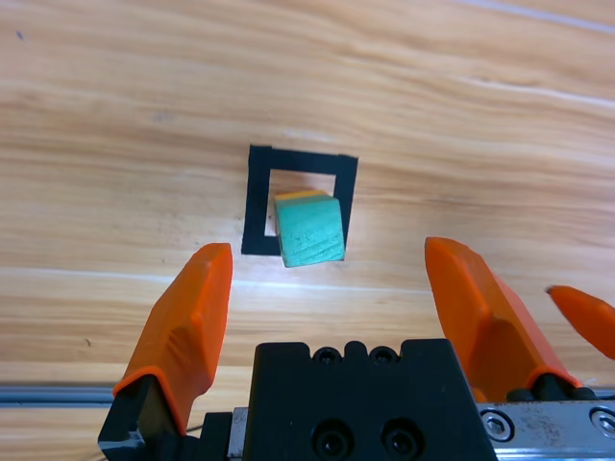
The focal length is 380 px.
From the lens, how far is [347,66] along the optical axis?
0.342 meters

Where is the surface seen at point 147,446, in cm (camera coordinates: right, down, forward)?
(-3.2, 4.2, 7.4)

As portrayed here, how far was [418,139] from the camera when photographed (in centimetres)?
36.6

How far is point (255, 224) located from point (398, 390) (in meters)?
0.299

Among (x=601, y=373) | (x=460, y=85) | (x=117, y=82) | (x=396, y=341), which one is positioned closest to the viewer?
(x=117, y=82)

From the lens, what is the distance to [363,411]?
0.066 meters

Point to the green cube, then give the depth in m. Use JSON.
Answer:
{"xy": [309, 230], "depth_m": 0.260}

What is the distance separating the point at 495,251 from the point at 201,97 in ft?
1.097

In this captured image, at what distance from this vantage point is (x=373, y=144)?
0.360 metres

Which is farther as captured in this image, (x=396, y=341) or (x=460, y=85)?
(x=396, y=341)

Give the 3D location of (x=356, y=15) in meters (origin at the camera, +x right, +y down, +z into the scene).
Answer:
(0.044, -0.194, 0.334)

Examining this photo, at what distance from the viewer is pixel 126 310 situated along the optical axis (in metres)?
0.356

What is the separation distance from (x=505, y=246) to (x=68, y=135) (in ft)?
1.435

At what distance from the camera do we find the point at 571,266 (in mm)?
424

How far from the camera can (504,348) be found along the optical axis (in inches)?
3.87

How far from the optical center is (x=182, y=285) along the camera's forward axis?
113mm

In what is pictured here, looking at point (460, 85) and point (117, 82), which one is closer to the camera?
point (117, 82)

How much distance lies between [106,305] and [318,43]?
0.310m
